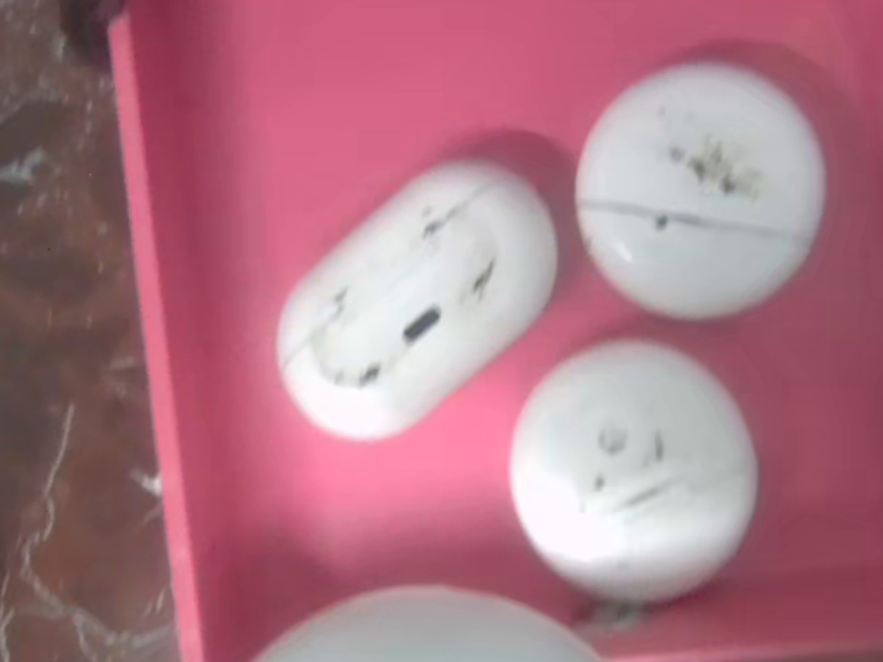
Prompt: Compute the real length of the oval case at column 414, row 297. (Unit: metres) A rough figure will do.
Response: about 0.07 metres

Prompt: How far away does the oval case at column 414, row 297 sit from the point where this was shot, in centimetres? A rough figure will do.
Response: about 19 centimetres

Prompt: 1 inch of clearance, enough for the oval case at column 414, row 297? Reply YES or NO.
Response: NO

